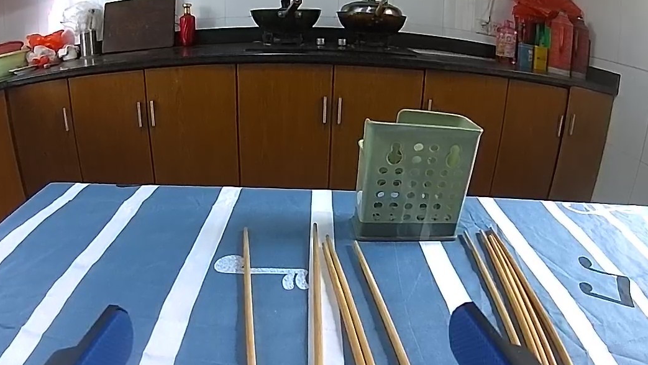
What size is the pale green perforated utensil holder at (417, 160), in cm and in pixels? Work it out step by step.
Actual size ≈ 15.8 cm
Edge pixels: (411, 239), (424, 110)
Size in the image = √((424 - 411)² + (239 - 110)²) = 130 px
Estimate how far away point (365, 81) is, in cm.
147.6
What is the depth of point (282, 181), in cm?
166.3
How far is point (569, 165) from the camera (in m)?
1.63
